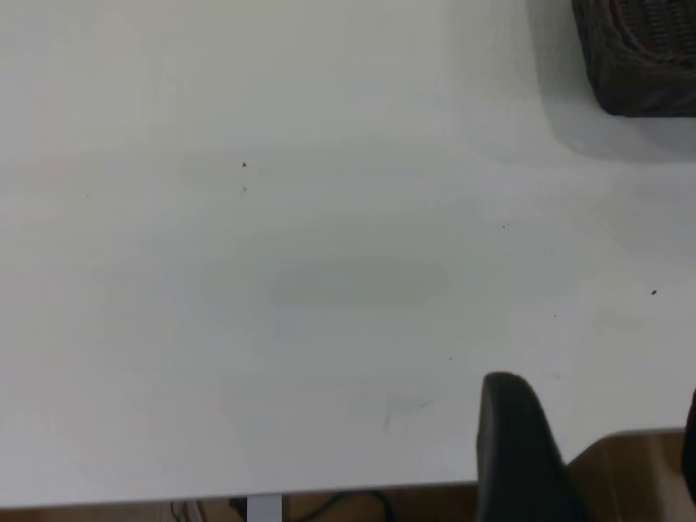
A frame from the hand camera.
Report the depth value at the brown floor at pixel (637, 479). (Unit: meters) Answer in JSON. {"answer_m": 0.435}
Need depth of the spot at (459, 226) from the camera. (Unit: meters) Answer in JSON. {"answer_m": 0.473}
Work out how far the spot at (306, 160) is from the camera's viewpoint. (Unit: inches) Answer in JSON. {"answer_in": 19.4}
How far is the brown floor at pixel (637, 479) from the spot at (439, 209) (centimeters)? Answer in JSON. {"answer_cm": 22.1}
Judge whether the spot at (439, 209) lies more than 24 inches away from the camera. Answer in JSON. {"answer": false}
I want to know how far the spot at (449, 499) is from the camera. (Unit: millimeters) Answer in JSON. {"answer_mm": 433}
